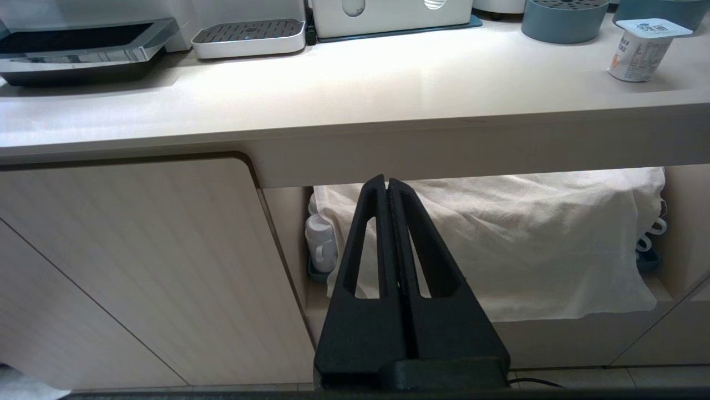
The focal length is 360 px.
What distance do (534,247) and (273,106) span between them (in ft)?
1.997

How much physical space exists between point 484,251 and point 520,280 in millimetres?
111

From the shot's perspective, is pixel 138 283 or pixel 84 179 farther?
pixel 138 283

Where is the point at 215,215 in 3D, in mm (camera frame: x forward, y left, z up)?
(547, 211, -17)

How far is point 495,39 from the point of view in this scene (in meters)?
0.603

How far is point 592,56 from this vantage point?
21.08 inches

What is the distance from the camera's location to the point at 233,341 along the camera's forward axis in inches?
34.20

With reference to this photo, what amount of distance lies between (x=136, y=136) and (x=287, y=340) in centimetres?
58.8

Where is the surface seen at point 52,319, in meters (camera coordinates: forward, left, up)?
(0.802, 0.677, -0.257)

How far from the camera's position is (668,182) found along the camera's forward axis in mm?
770

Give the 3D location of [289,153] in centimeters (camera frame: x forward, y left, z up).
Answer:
(48.0, 8.6, 6.8)

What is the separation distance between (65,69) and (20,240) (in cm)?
29.6

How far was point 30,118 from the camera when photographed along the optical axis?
0.519 meters

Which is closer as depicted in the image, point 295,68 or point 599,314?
point 295,68

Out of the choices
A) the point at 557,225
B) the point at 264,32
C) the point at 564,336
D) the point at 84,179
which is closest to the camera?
the point at 84,179

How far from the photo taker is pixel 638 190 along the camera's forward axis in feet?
2.371

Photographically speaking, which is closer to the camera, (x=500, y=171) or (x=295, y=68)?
(x=500, y=171)

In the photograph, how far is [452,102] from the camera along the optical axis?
46.7 centimetres

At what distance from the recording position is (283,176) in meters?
0.512

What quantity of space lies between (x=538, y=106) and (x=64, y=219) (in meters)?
0.707

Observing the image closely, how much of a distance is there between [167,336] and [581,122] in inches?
36.60

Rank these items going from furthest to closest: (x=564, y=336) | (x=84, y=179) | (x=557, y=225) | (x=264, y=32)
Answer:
(x=564, y=336), (x=557, y=225), (x=264, y=32), (x=84, y=179)

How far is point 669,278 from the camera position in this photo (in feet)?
2.596
